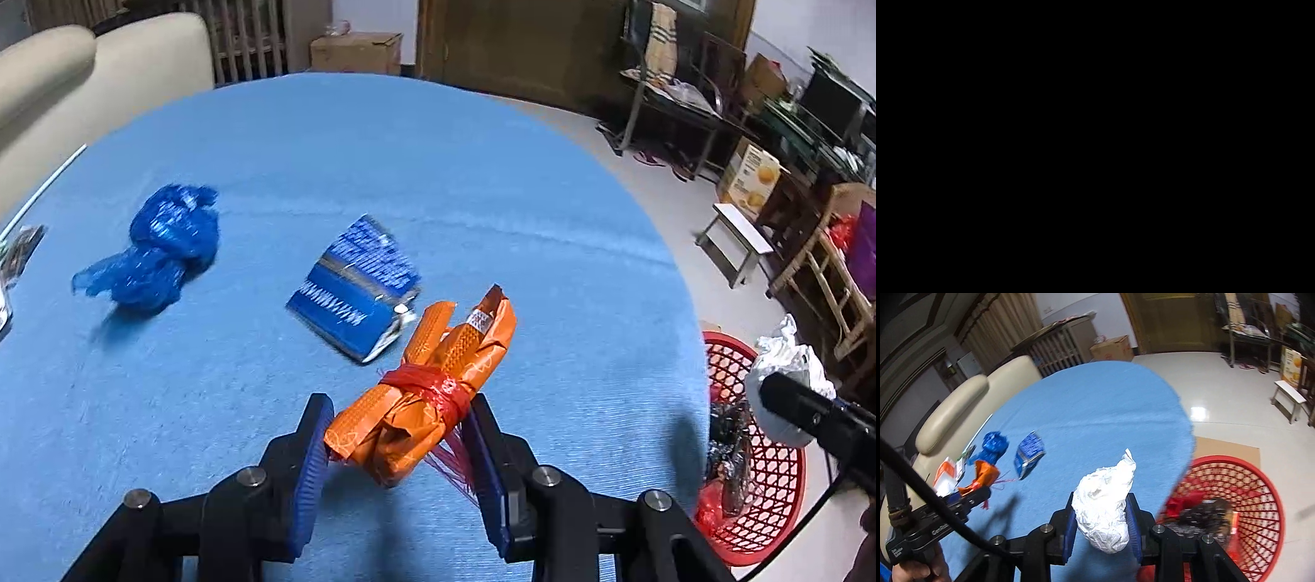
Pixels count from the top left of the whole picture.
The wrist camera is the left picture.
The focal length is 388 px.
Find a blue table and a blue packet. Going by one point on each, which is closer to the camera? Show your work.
Blue table: at (456, 176), depth ≈ 36.7 cm
Blue packet: at (357, 290), depth ≈ 23.3 cm
Compare the depths: 23.3 < 36.7
Closer to the camera: blue packet
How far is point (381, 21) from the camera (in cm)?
199.6
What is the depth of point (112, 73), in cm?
49.5
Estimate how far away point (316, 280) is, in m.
0.24
